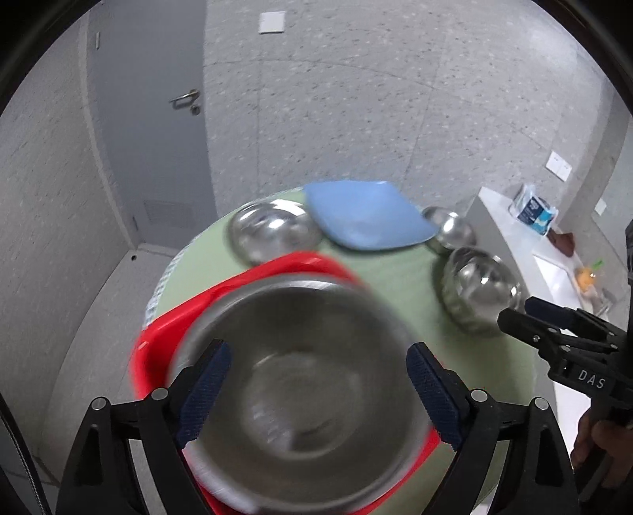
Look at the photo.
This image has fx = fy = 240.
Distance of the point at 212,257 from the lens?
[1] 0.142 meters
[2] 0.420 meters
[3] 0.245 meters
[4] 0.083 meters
[2] 0.420 meters
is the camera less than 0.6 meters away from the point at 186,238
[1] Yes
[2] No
[2] No
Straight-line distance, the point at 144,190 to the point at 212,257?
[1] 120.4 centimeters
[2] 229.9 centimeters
[1] 120.4 centimeters
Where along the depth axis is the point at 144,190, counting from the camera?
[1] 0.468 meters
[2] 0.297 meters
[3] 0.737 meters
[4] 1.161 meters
[4] 1.161 meters
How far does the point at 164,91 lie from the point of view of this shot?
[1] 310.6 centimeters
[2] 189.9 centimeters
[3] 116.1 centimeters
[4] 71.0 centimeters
[4] 71.0 centimeters
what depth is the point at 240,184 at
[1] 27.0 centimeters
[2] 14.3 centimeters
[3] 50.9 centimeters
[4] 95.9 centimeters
[4] 95.9 centimeters
